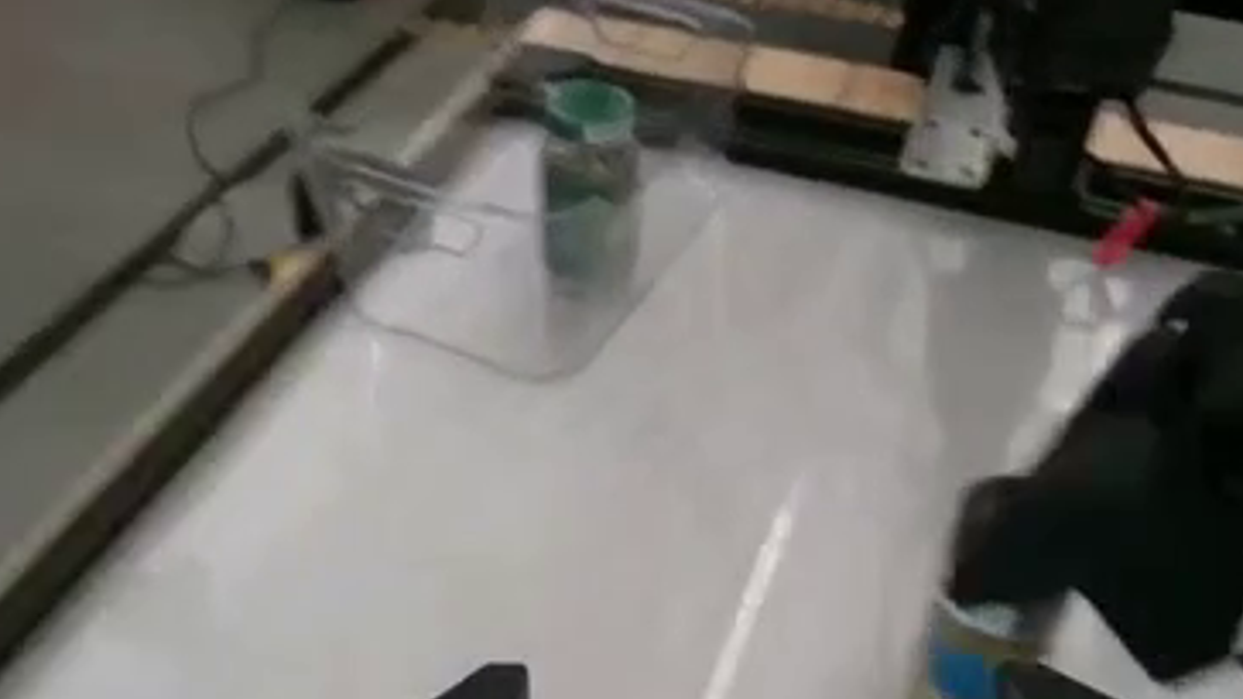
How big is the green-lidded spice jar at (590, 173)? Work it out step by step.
Physical size: about 11.3 cm
Endpoints: (590, 80), (590, 292)
Size in the image = 292 - 80 = 212 px
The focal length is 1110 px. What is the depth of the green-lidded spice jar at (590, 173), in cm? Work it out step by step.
Distance from the camera = focal length * physical size / size in the image = 1110 * 11.3 / 212 = 59.2 cm
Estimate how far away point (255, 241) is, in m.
2.24
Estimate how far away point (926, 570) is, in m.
0.51
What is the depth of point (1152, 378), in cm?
29.7
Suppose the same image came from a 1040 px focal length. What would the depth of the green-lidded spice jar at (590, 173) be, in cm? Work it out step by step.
Distance from the camera = focal length * physical size / size in the image = 1040 * 11.3 / 212 = 55.4 cm
